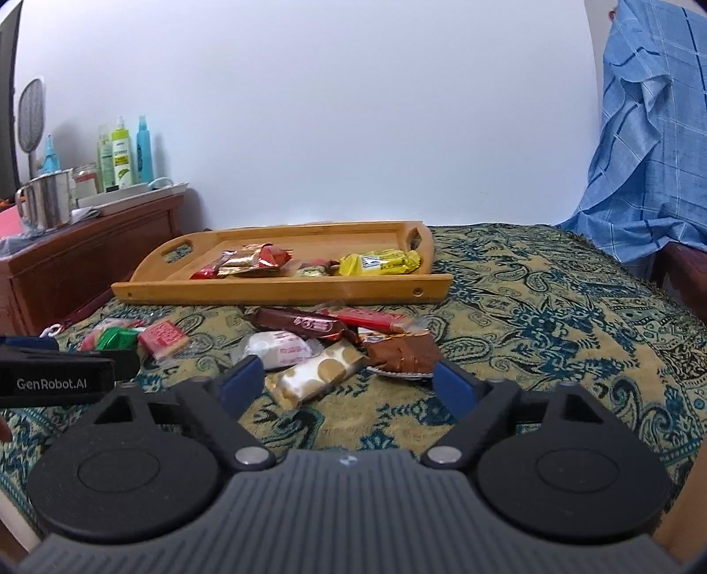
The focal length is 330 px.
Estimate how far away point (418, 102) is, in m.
0.627
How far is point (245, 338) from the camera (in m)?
0.250
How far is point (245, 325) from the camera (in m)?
0.280
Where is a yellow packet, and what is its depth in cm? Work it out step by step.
Position in the image: (380, 263)
Opposite edges: (339, 263), (421, 261)
Size in pixels = √((421 - 339)² + (263 - 261)²) = 82 px
True size ≈ 8.2 cm
Depth = focal length · true size / size in pixels = 330 · 8.2 / 82 = 33.0 cm
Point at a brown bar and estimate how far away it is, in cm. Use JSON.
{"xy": [301, 325], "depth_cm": 23.8}
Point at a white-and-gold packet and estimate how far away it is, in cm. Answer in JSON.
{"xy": [318, 375], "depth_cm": 20.2}
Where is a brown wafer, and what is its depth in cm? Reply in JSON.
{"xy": [404, 351], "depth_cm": 20.9}
